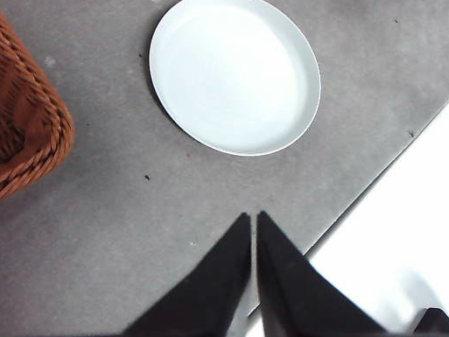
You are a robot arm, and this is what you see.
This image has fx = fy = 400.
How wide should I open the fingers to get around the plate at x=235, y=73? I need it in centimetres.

roughly 18.8cm

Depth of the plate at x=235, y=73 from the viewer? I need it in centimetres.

roughly 42.7cm

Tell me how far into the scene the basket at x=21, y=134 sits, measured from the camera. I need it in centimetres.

roughly 32.7cm

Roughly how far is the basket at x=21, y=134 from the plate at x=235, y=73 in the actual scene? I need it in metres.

roughly 0.207m

